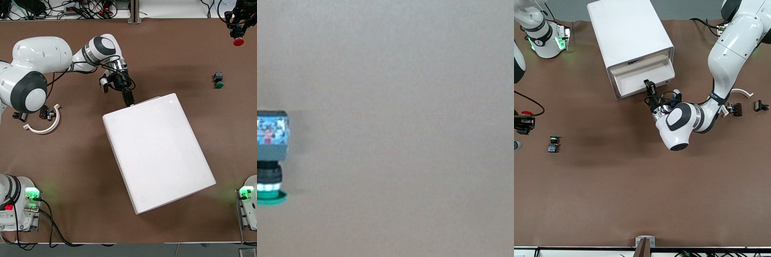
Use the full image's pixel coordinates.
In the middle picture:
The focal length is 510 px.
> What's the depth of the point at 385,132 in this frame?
471 mm.
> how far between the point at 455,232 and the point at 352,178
120 mm.
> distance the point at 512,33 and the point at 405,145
133 mm.
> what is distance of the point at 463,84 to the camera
481 mm.
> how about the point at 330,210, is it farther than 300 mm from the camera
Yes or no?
Yes.
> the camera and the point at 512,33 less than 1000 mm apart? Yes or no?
Yes.
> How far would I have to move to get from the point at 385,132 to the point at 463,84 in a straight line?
80 mm.
